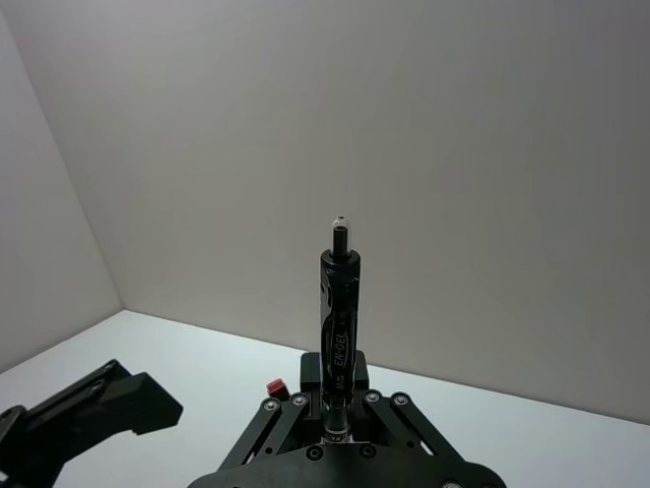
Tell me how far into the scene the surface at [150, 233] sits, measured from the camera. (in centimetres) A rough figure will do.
~72 centimetres
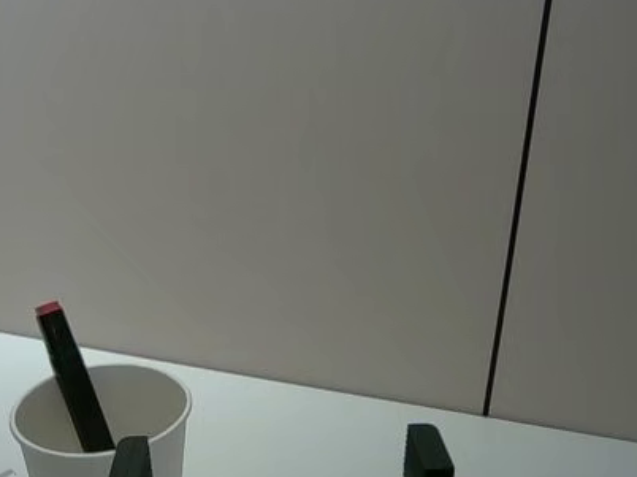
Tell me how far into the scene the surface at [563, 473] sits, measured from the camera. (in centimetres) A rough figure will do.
~46 centimetres
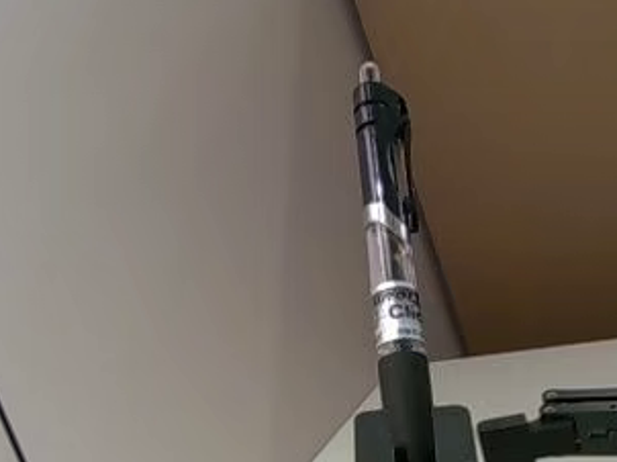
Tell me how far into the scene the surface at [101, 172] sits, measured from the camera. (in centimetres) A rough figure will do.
~61 centimetres
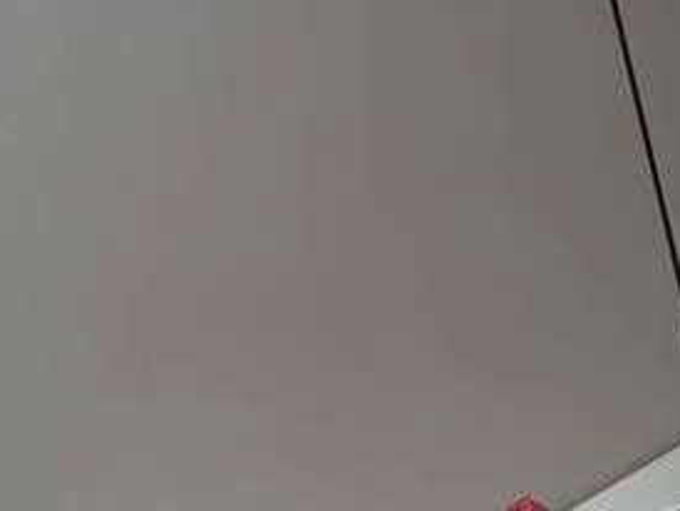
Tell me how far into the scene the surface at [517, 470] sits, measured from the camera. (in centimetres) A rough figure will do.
~54 centimetres
